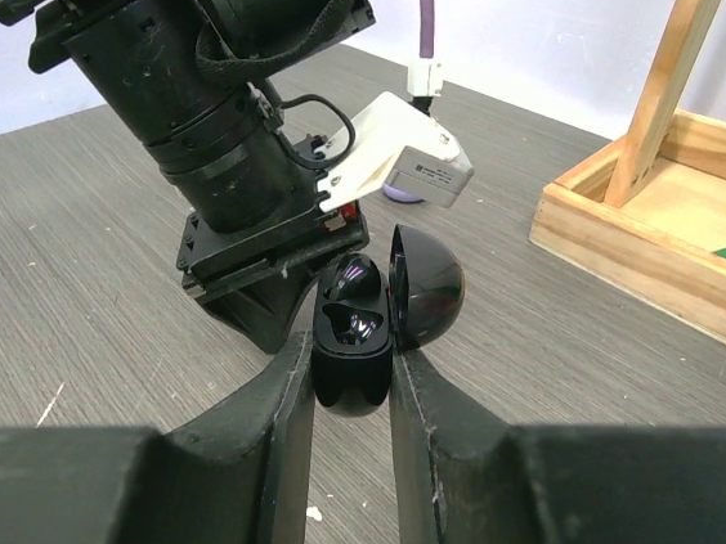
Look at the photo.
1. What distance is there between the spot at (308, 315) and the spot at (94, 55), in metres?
0.219
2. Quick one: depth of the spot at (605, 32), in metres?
0.558
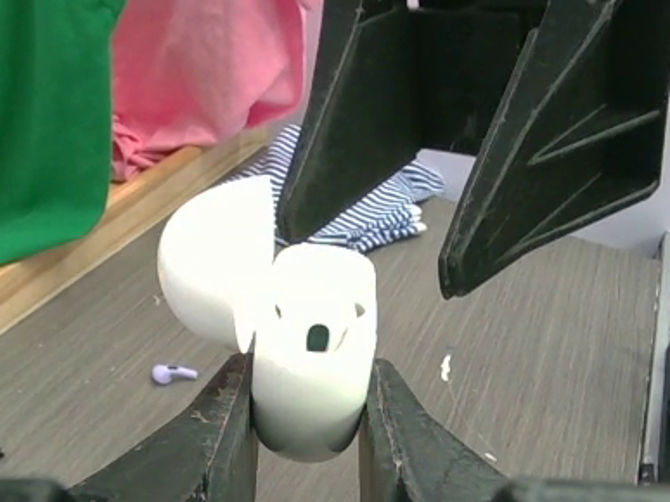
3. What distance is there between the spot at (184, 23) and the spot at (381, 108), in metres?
0.501
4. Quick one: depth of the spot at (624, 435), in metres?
0.496
